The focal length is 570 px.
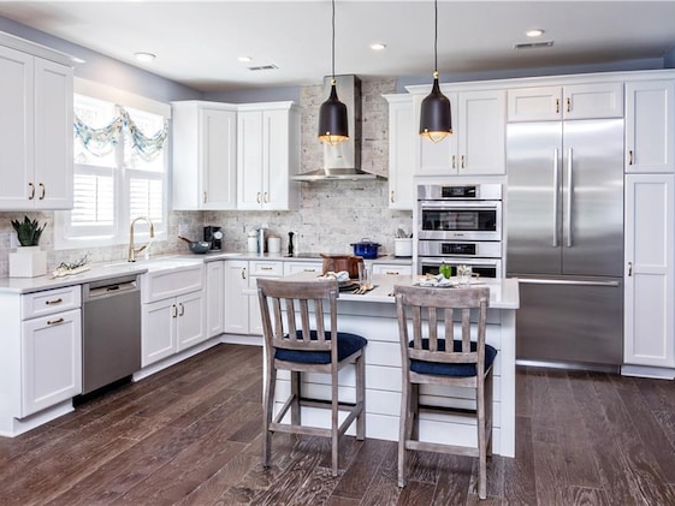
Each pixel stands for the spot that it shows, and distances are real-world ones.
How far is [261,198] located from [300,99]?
118cm

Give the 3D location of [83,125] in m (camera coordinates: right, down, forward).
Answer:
(-2.06, -1.04, 4.64)

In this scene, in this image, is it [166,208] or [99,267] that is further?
[166,208]

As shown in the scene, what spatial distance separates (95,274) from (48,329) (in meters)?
0.58

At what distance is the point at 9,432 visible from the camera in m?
3.41

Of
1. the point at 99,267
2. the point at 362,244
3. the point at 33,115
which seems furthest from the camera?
the point at 362,244

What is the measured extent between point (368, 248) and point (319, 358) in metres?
2.63

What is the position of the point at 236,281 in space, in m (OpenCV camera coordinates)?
(-1.02, 0.29, 5.79)

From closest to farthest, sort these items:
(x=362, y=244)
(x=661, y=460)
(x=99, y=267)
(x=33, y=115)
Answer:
(x=661, y=460), (x=33, y=115), (x=99, y=267), (x=362, y=244)

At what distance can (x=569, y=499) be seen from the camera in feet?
8.80

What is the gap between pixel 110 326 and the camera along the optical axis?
4125 mm

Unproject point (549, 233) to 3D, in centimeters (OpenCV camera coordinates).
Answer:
(177, -16, 481)

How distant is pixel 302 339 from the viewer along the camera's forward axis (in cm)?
302

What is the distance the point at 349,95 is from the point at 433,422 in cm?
351

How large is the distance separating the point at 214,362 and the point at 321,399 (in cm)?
194

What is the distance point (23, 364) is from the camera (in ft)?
11.2

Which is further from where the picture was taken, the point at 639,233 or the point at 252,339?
the point at 252,339

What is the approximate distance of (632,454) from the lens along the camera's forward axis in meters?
3.19

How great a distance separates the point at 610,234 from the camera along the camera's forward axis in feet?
15.4

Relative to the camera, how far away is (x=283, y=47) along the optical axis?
4.73 meters

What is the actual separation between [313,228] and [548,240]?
8.09ft

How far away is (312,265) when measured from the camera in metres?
5.55
